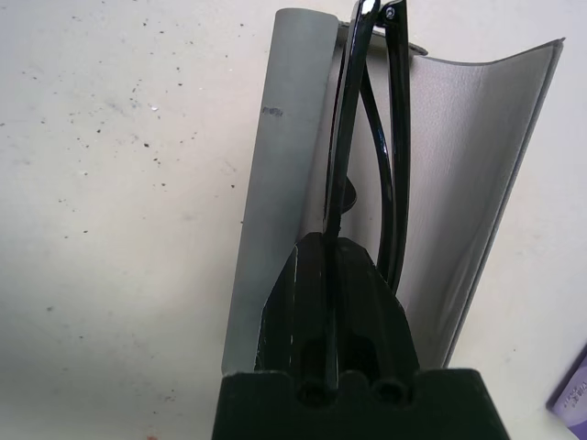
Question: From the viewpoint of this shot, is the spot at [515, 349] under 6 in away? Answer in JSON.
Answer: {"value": false}

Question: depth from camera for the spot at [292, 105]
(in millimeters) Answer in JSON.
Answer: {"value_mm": 122}

